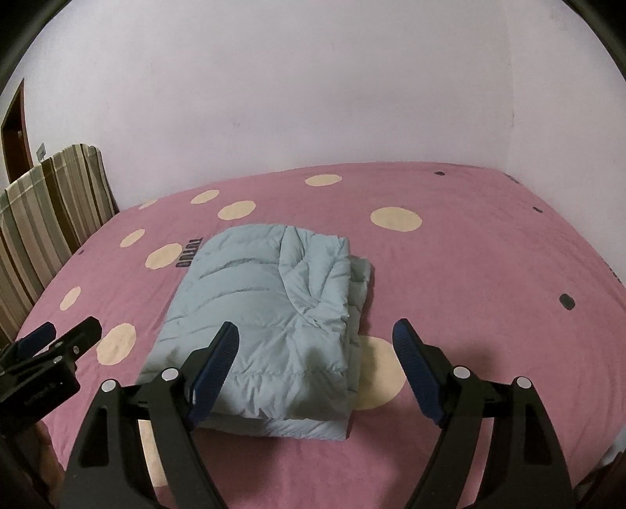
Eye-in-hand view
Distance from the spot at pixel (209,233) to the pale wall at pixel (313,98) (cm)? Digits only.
52.6
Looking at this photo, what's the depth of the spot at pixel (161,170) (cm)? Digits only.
75.8
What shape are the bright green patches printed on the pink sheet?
They're cream or pale yellow, not green, and round.
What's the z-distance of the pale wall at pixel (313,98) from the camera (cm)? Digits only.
63.3
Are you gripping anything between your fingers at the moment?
No, my gripper's fingers are open and not holding anything.
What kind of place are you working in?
I'm working over a bed in a room with plain, light-coloured walls.
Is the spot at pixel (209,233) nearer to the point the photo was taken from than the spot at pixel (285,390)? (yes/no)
No.
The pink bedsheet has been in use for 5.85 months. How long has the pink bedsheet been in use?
The pink bedsheet has been in use for 5.85 months.
